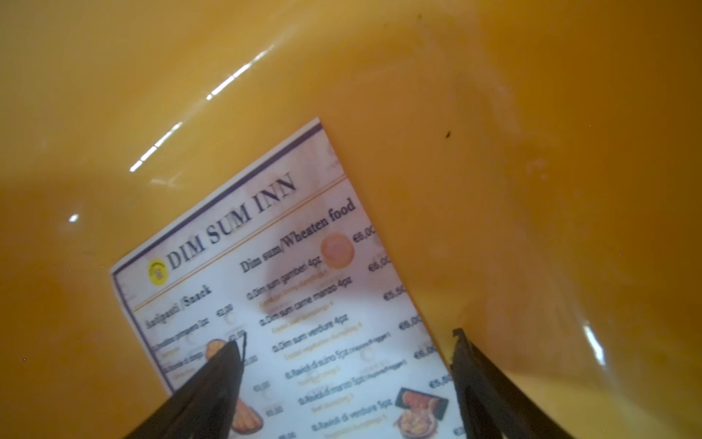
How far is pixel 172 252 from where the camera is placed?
0.117 meters

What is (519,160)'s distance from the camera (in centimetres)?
8.0

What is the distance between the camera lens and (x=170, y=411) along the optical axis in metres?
0.064

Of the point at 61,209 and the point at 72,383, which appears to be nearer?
the point at 61,209

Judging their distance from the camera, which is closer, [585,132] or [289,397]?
[585,132]

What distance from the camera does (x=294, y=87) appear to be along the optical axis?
0.091 meters

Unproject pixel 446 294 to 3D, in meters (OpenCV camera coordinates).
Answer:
(0.038, 0.027, 0.092)

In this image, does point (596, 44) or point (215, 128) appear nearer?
point (596, 44)

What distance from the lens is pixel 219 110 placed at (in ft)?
0.322

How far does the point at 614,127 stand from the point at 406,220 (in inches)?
2.54

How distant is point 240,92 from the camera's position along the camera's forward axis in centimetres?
9.5

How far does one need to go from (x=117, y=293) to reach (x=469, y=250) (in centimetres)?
16.9

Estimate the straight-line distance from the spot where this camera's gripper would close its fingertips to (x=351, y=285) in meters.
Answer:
0.025

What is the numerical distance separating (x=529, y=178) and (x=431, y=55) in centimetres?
4.9

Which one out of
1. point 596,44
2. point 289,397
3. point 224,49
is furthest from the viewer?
point 289,397

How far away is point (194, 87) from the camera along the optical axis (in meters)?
0.097

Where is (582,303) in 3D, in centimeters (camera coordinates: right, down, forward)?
(7.9, 2.7, 8.2)

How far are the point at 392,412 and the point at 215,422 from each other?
0.067 meters

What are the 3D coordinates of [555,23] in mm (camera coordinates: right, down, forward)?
(62, -52, 72)

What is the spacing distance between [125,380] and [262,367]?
88 millimetres

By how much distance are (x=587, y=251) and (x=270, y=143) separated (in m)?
0.115

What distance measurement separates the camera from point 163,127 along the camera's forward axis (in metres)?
0.103

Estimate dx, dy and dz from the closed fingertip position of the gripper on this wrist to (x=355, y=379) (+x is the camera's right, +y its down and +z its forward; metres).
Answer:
(0.004, 0.014, 0.009)

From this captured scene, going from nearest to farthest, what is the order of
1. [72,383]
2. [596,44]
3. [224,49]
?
[596,44] < [224,49] < [72,383]

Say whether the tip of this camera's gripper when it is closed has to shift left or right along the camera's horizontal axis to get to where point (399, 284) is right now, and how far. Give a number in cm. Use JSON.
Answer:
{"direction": "right", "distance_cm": 2.0}

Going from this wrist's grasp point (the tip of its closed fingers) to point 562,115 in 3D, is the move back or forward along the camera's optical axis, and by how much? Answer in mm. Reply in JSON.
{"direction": "back", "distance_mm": 20}

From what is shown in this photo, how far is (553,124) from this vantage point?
0.250ft
